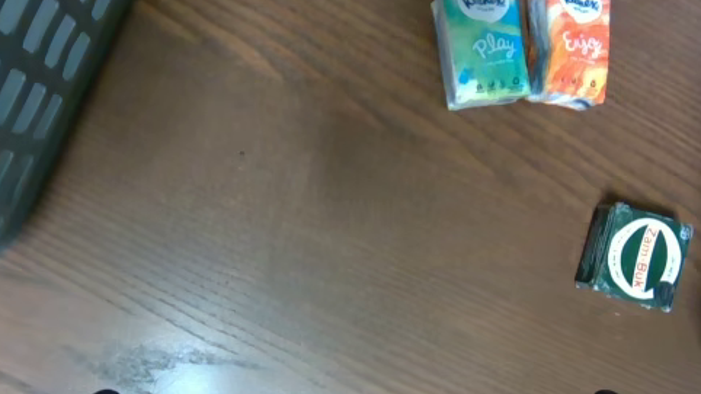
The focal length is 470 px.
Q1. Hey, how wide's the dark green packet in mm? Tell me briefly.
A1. Around 68 mm across.

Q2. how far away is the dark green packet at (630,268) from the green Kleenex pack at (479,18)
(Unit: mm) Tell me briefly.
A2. approx 196 mm

